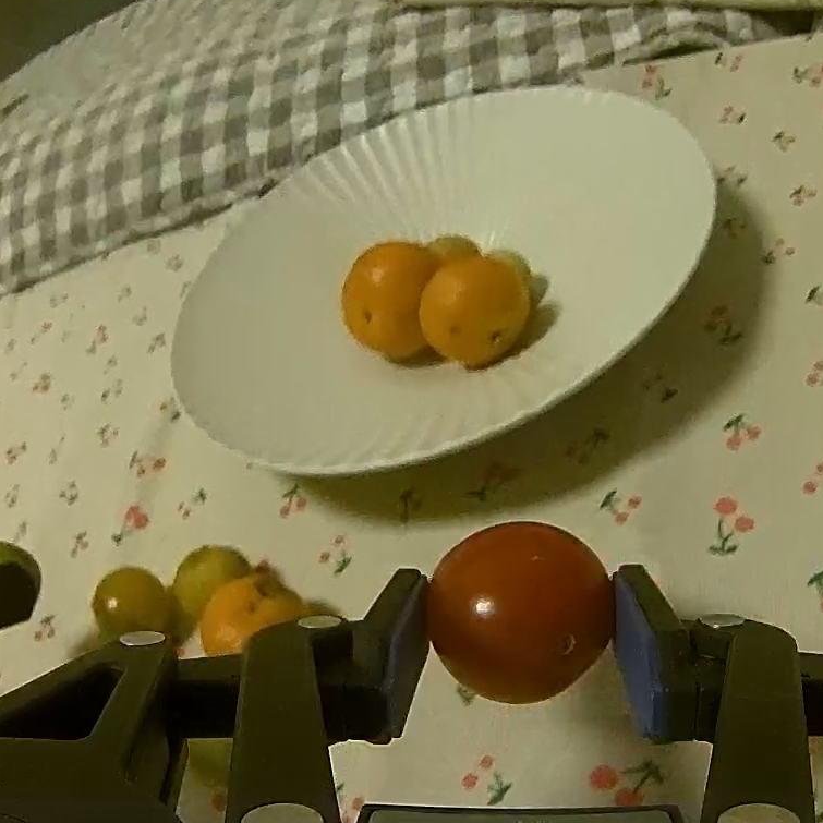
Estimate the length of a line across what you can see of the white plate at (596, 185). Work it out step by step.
Physical size ~ 20.7 cm
Opposite edges: (182, 403), (703, 153)
Size in pixels = sqrt((703 - 182)**2 + (403 - 153)**2) = 578 px
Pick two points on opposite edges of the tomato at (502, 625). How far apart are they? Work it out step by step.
Physical size ~ 3.1 cm
Opposite edges: (453, 675), (583, 545)
Size in pixels = sqrt((583 - 453)**2 + (675 - 545)**2) = 184 px
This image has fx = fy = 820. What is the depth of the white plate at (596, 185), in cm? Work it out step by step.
Depth = focal length * physical size / size in pixels = 820 * 20.7 / 578 = 29.4 cm
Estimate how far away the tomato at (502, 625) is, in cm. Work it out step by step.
Depth = focal length * physical size / size in pixels = 820 * 3.1 / 184 = 13.8 cm
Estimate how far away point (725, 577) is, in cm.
21.1
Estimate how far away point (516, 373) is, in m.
0.268
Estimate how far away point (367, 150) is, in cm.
36.8
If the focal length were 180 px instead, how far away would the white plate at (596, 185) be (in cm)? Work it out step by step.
Depth = focal length * physical size / size in pixels = 180 * 20.7 / 578 = 6.4 cm
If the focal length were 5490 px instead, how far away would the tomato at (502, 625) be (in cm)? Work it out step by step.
Depth = focal length * physical size / size in pixels = 5490 * 3.1 / 184 = 92.5 cm
